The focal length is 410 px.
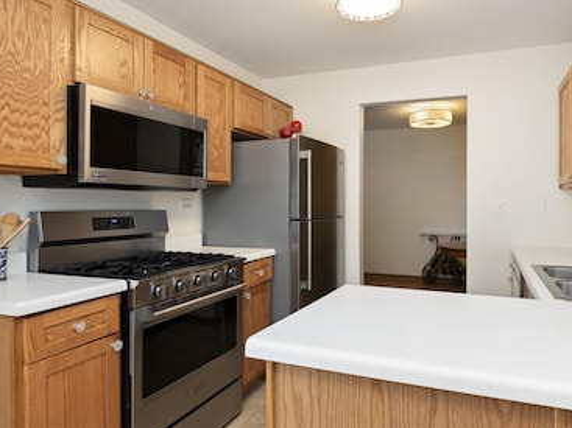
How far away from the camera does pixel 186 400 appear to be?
2.07m

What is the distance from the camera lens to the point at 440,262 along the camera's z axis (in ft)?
18.4

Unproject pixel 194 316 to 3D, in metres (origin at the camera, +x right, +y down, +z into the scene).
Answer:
(-0.43, 0.50, 2.11)

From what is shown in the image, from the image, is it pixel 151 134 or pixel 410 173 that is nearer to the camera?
pixel 151 134

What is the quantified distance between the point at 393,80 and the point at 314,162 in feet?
3.72

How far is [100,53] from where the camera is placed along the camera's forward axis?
6.71 feet

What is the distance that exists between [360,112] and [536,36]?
4.84 feet

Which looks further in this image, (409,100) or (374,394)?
(409,100)

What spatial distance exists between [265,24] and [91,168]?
4.86ft

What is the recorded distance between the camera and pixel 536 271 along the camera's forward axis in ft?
6.11

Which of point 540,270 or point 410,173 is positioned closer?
point 540,270

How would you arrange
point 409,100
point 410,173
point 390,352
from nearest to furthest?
point 390,352 → point 409,100 → point 410,173

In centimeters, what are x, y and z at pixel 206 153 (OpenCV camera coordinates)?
(-47, -38, 263)

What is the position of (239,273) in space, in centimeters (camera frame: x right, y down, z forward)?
(-24, 33, 241)

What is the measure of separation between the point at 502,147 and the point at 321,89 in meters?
1.64

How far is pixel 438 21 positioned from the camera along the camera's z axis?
97.6 inches

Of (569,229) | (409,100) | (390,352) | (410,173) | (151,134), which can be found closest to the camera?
(390,352)

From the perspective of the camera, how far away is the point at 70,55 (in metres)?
1.94

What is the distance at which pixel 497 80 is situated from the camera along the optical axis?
295cm

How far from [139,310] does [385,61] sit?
2.64 metres

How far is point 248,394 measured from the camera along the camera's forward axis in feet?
8.94

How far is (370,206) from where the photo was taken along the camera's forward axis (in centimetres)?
638

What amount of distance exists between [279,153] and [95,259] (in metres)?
1.26
